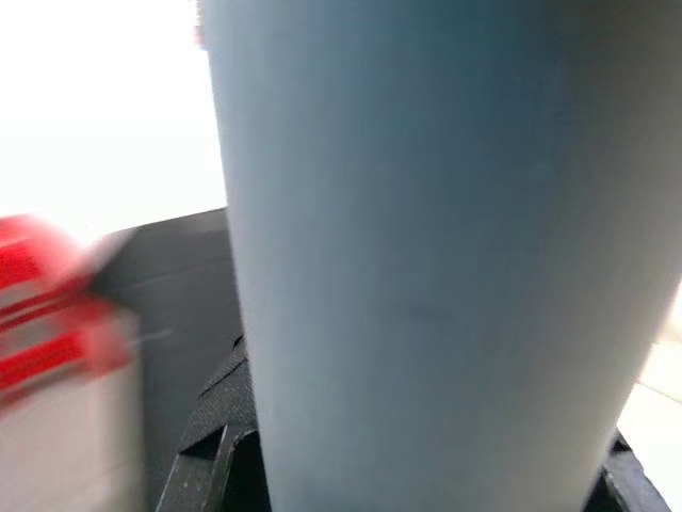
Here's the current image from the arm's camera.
pixel (254, 410) depth (cm): 6.5
pixel (261, 437) camera depth (cm): 6.3
pixel (444, 317)–pixel (417, 321) distance (cm): 0.3
depth reading for pixel (417, 321) (cm): 4.7
pixel (305, 392) distance from viewpoint (cm): 5.6
